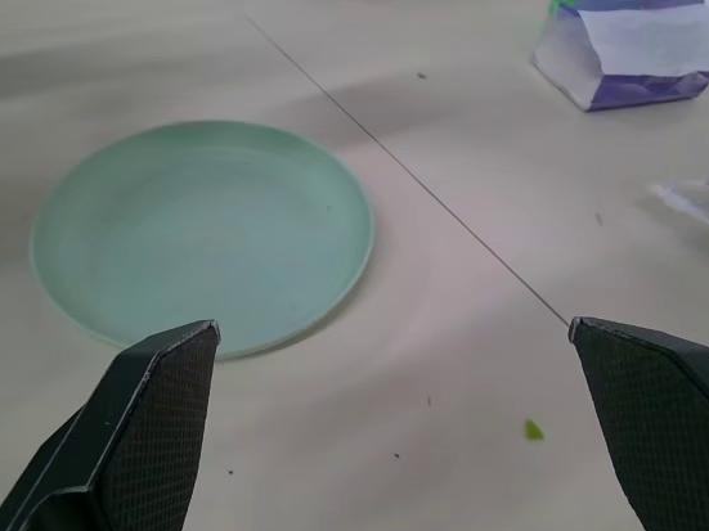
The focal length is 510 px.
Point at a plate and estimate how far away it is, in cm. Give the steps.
Location: (233, 224)
Endpoints: (37, 218), (368, 254)
Size in the image = √((368 - 37)² + (254 - 218)²) = 333 px
Physical size ≈ 19.3 cm
Distance from the camera = focal length × physical size / size in the image = 510 × 19.3 / 333 = 29.6 cm
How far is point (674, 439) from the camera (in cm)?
7.3
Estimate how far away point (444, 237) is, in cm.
34.1
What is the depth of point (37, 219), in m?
0.287
